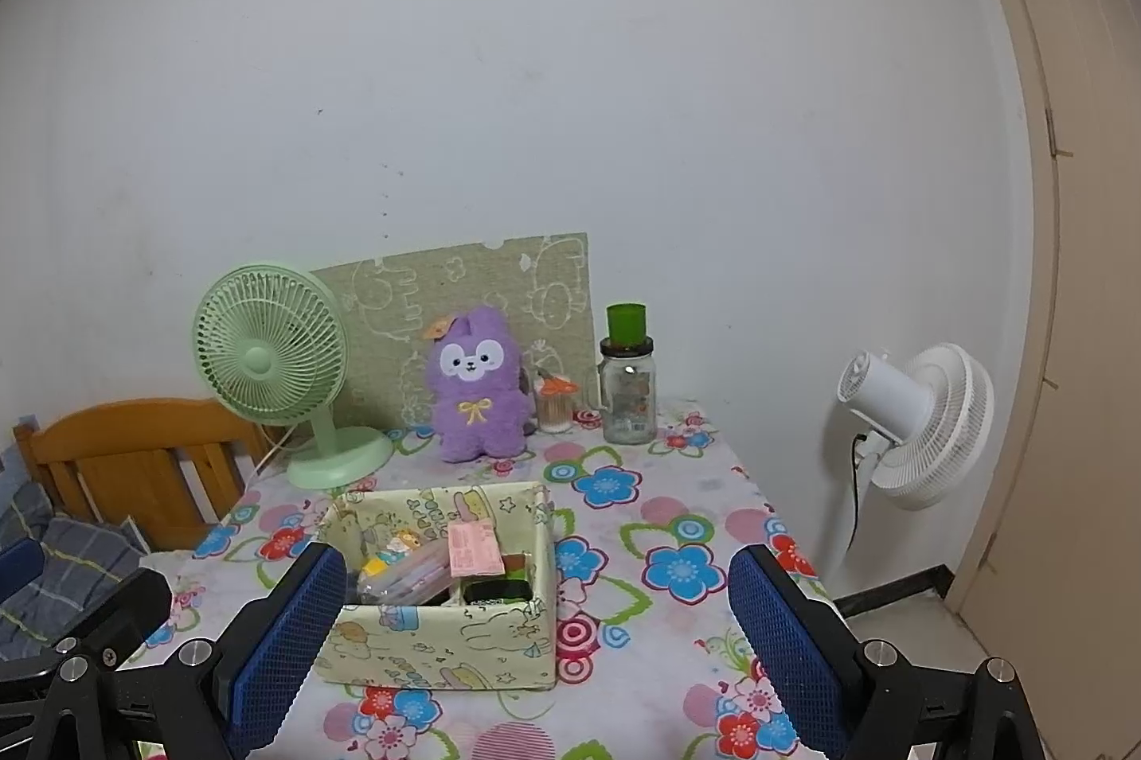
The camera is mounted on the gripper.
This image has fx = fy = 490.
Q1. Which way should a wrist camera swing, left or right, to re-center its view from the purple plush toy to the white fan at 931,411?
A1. right

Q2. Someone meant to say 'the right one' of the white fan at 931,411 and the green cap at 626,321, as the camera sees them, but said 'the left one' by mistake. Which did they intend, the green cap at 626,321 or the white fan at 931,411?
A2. the white fan

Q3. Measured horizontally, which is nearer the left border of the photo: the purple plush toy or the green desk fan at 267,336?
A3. the green desk fan

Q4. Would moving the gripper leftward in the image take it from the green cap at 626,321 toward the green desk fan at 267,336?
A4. yes

